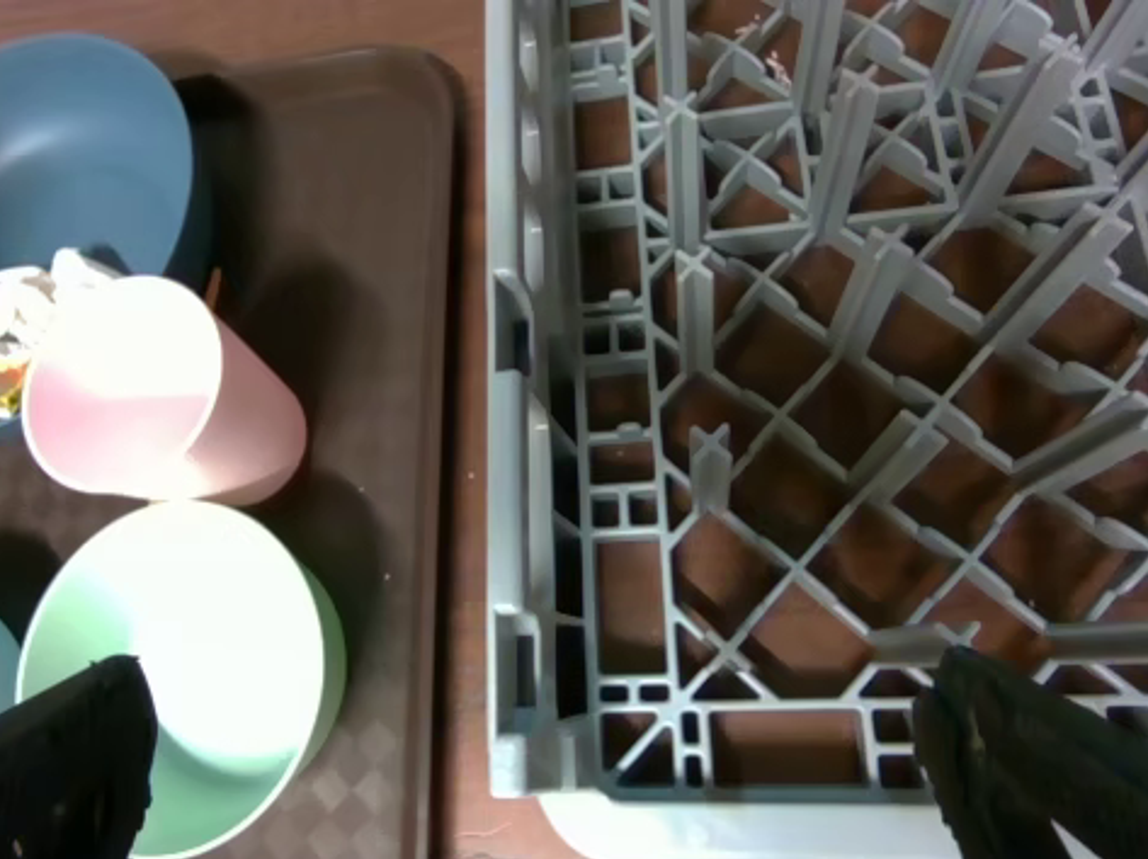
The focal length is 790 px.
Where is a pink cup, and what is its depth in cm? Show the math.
Pixel: (161, 413)
Edges: (159, 499), (171, 281)
Size in the image = √((171 − 159)² + (499 − 281)²) = 218 px
Actual size ≈ 7.5 cm
Distance from the camera = focal length × actual size / size in the image = 790 × 7.5 / 218 = 27.2 cm
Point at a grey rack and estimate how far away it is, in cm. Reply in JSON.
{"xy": [998, 428], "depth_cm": 27.8}
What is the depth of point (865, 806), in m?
0.232
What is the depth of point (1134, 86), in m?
0.289
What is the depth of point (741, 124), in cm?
31.8
